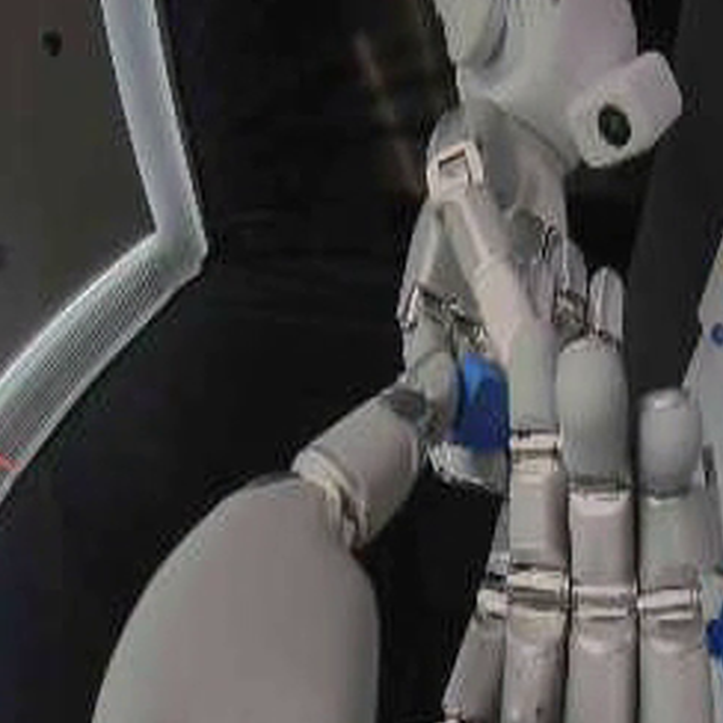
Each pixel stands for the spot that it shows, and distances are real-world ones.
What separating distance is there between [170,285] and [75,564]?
1157 mm

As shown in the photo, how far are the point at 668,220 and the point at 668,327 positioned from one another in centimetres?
14.1

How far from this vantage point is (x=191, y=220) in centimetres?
188.6

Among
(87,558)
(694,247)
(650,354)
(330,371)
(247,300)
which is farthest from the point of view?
(247,300)

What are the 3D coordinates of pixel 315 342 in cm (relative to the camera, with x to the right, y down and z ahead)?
(-14.6, -5.2, 131.4)

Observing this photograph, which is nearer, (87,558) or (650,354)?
(650,354)

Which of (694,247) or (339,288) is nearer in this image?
(694,247)

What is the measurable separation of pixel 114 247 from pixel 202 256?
47.8cm

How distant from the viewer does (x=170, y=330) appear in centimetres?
156.6

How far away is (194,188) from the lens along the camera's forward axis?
1.849 m

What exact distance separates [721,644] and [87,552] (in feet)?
4.017

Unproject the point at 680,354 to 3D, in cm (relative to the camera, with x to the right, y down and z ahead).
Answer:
(35.7, -3.0, 37.5)

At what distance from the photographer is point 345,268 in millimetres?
1639

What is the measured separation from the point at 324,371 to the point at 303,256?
0.708 m

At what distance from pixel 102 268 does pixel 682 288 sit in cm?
184.0

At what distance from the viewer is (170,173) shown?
5.789 feet

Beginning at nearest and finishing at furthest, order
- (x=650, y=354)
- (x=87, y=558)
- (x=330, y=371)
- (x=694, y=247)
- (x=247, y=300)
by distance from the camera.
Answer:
(x=694, y=247)
(x=650, y=354)
(x=87, y=558)
(x=330, y=371)
(x=247, y=300)

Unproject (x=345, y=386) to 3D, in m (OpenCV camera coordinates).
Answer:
(-0.046, 0.055, 1.144)

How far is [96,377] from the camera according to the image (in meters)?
1.446

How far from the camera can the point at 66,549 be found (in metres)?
0.905

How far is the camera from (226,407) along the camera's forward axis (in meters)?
1.170

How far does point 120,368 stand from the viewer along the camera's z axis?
146.2 centimetres

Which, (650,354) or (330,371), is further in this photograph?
(330,371)
